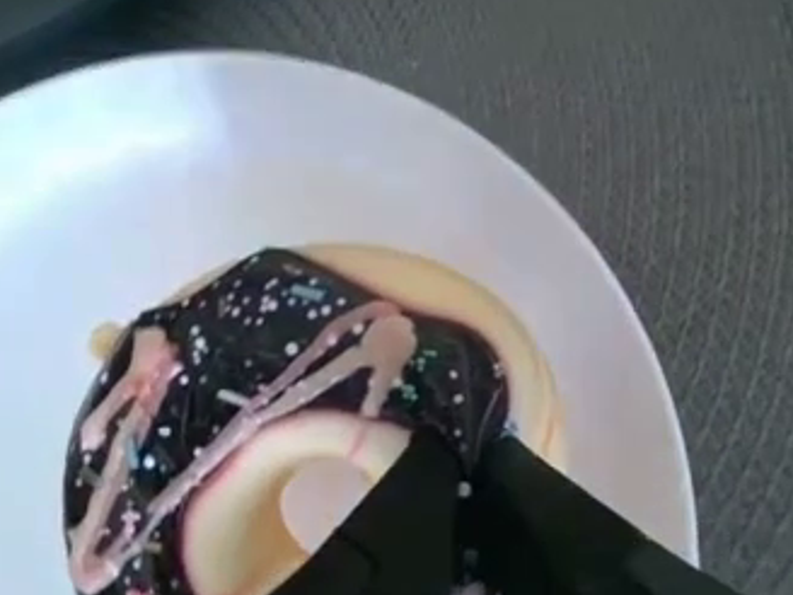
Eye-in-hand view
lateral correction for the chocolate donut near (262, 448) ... Left
